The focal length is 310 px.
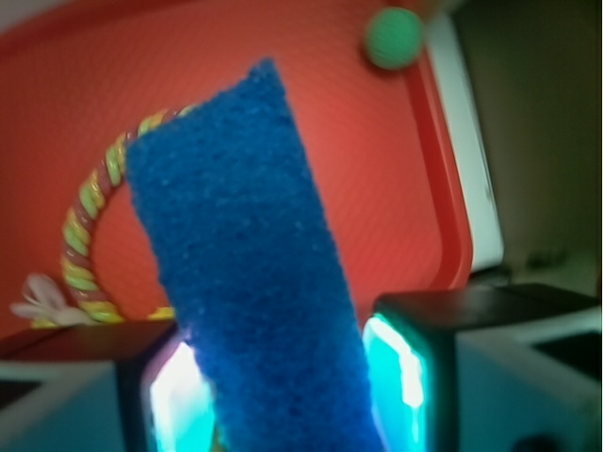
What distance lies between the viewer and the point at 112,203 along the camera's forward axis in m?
0.22

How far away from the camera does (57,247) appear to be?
0.718 ft

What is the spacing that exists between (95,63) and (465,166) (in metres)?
0.29

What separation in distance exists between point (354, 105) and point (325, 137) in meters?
0.03

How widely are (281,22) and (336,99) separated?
7.0 cm

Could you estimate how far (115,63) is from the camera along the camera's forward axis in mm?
215

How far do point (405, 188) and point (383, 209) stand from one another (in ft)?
0.08

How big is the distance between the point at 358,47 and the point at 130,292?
252 mm

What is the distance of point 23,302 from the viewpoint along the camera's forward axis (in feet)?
0.71

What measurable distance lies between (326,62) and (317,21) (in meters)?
0.03

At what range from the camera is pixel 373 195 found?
9.54 inches

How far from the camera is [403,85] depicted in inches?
9.31

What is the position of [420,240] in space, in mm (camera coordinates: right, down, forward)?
(108, 8, 247)

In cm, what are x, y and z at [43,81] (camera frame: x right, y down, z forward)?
(-17.8, -11.0, 21.0)

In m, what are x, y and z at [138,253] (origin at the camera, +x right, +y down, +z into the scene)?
(-0.108, 0.017, 0.225)

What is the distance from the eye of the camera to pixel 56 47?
0.686 feet

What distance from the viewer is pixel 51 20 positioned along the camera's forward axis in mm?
204

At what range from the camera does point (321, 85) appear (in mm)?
232
